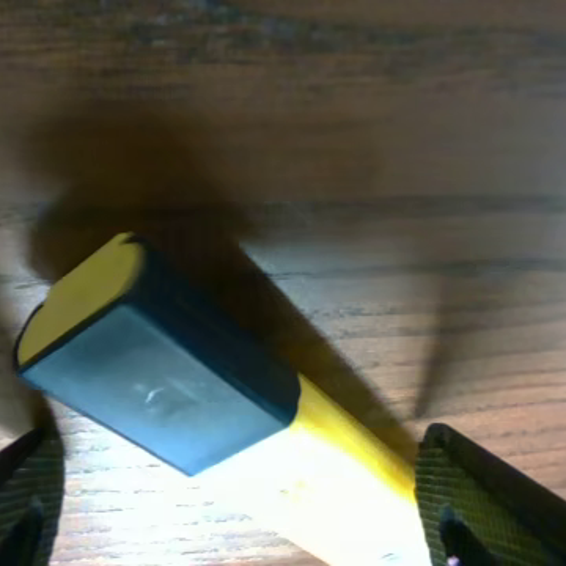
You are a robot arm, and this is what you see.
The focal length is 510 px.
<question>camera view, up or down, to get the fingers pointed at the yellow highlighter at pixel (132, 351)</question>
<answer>up</answer>
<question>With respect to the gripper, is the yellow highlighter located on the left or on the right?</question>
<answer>left</answer>
